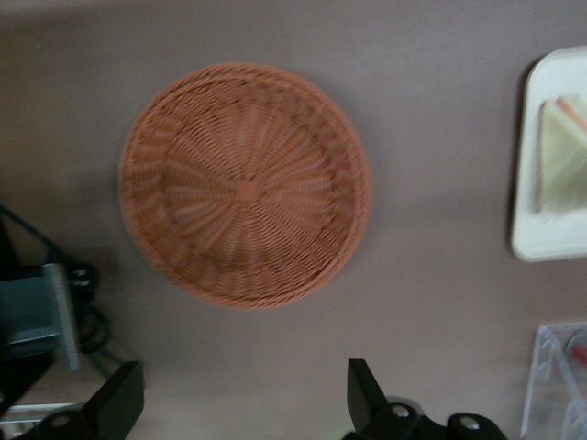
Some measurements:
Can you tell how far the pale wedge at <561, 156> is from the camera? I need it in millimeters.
450 millimeters
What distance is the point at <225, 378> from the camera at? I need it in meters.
0.559 meters
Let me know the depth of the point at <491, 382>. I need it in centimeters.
56.7 centimeters
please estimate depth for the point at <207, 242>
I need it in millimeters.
473 millimeters
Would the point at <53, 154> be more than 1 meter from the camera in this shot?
no
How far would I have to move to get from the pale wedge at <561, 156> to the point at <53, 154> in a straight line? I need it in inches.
25.5 inches
